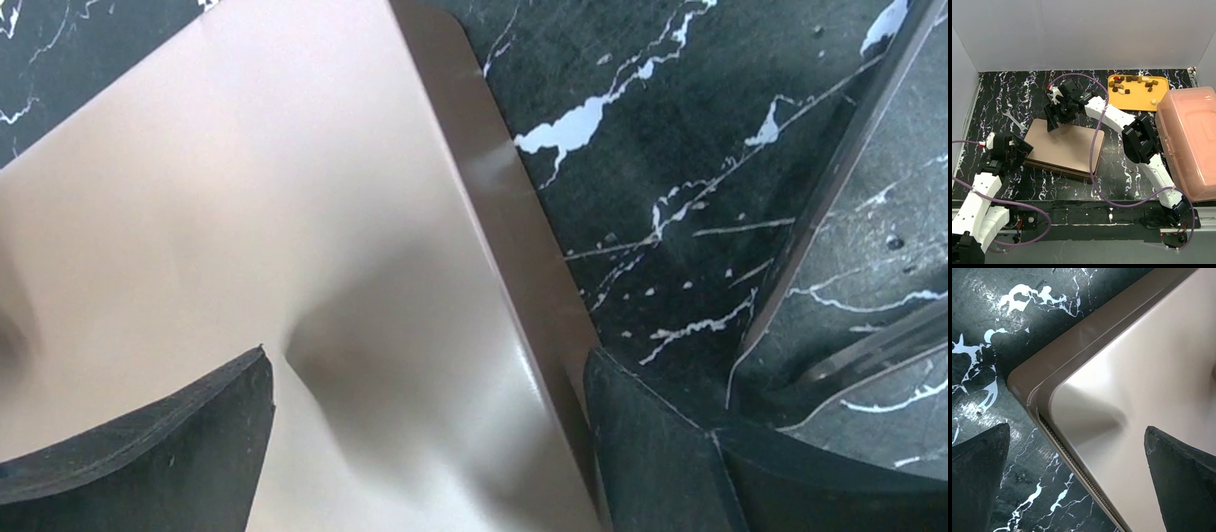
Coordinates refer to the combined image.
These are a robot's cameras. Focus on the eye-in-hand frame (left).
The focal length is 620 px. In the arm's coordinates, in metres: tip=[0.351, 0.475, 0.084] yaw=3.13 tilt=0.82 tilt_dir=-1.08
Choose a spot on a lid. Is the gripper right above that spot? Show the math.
Lid: at (189, 213)
Spot straight below the gripper: (430, 356)
Gap right in the image ≈ -0.065 m
Gap up in the image ≈ 0.033 m
Image right, in the arm's axes = (cos(yaw), sin(yaw)) = (cos(3.13), sin(3.13)) = (-1.000, 0.012)
Image up, in the arm's axes = (-sin(yaw), cos(yaw)) = (-0.012, -1.000)
Move = gap right · image right + gap up · image up = -0.065 · (-1.000, 0.012) + 0.033 · (-0.012, -1.000) = (0.065, -0.034) m
Target = tip + move = (0.351, 0.475) + (0.065, -0.034) = (0.416, 0.441) m
Distance to move = √(0.065² + (-0.034)²) = 0.073 m
Lined up (within 0.02 m)? 0.073 ≥ 0.02, so no
